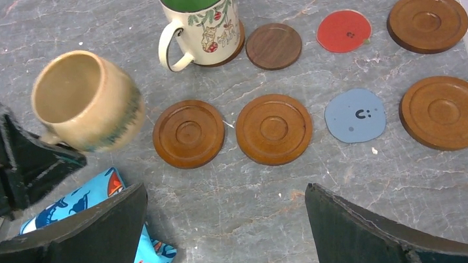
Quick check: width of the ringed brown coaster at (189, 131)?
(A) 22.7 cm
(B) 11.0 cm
B
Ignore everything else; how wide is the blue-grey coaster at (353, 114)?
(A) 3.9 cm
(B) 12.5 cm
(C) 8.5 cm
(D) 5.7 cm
C
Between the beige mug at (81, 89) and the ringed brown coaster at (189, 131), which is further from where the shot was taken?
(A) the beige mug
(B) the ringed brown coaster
B
